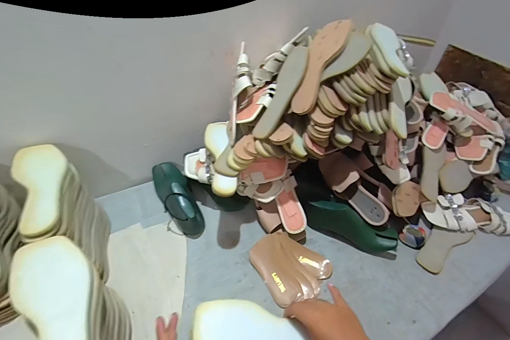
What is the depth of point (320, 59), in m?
0.57
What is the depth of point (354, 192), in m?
0.67
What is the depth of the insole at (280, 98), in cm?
60.1
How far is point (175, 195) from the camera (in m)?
0.67
